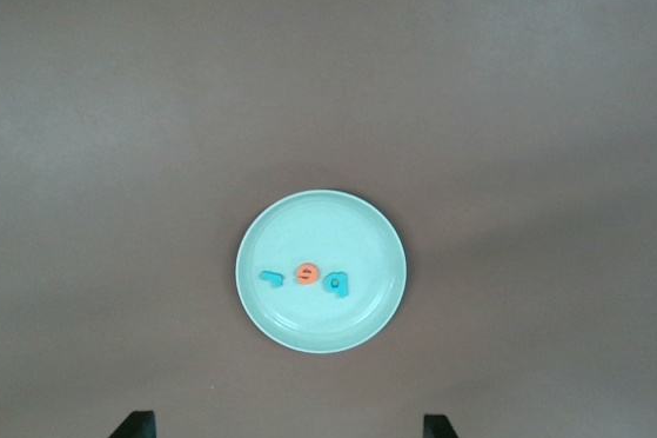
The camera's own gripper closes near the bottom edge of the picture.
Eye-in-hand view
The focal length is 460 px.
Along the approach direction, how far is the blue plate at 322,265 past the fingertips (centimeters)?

38.8 cm.

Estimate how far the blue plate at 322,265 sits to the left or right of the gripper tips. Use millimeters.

13 mm to the right.

